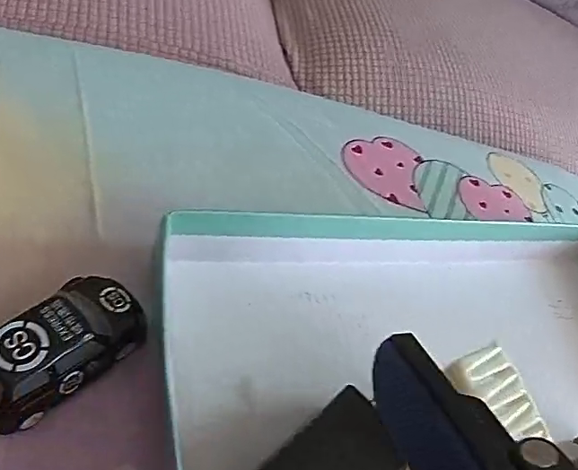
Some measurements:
Q1. Which is nearer to the camera, would you say: the teal-rimmed tray at (380,222) or the black toy car at (56,350)?
A1. The black toy car.

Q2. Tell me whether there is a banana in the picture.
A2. No, there isn't.

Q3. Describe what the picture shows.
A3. A black toy car with white markings sits beside a white, teal-rimmed tray, with dark gripper parts and a ridged cream-coloured piece at the lower right.

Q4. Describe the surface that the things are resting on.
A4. They are on a pastel surface printed with hearts, with pink textured fabric behind it.

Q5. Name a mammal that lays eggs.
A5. The platypus

Q6. How far is point (128,378) located from point (78,214)?
A6. 7.6cm.

Q7. From the viewpoint of this shot, is the point at (494,385) under 9cm away?
A7. No.

